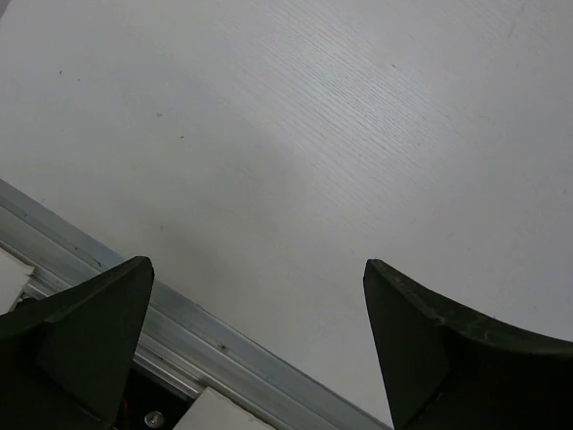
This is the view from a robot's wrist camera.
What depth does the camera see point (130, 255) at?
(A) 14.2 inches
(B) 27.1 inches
A
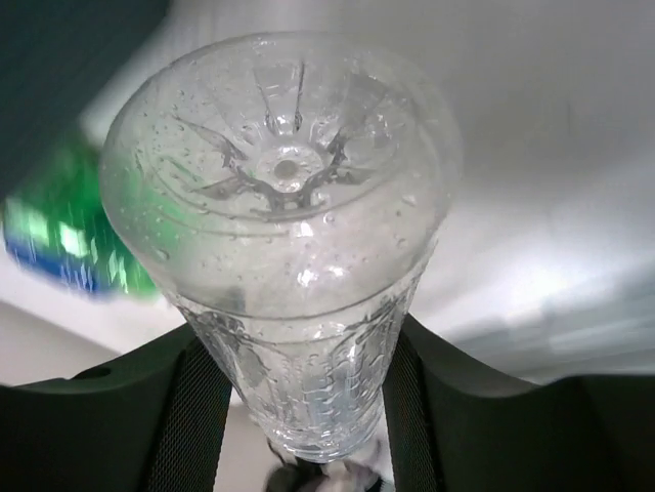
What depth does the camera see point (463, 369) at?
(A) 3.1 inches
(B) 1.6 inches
A
